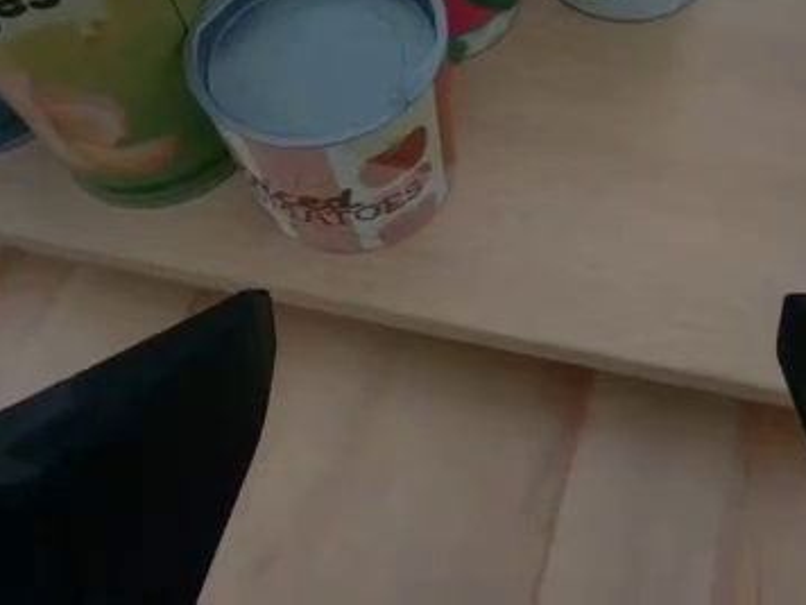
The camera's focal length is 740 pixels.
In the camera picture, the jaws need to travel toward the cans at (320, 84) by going up.
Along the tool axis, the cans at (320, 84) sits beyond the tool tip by 8cm.
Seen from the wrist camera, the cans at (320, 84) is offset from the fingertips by 5cm left.
